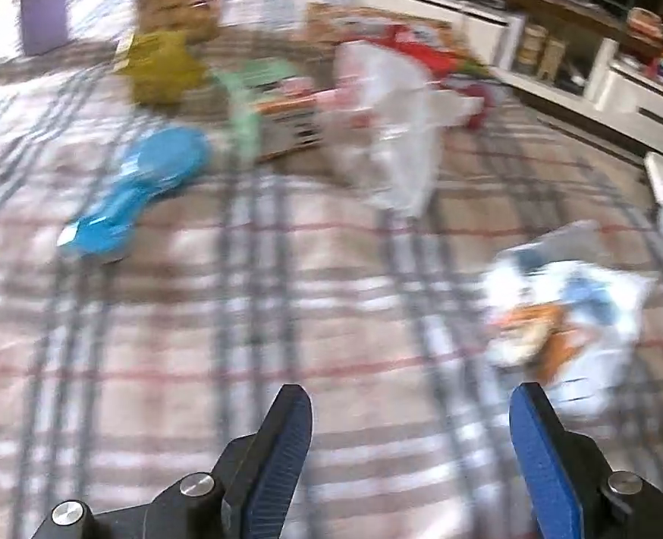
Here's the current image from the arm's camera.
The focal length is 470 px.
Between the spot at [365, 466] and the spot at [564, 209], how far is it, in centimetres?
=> I'd say 19.6 cm.
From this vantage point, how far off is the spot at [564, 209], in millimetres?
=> 256 mm or so.
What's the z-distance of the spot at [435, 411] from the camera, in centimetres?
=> The depth is 16.8 cm.
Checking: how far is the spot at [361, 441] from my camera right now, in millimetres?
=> The spot at [361, 441] sits about 159 mm away.
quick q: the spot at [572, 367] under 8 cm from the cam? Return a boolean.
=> false
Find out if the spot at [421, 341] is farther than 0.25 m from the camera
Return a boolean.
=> false
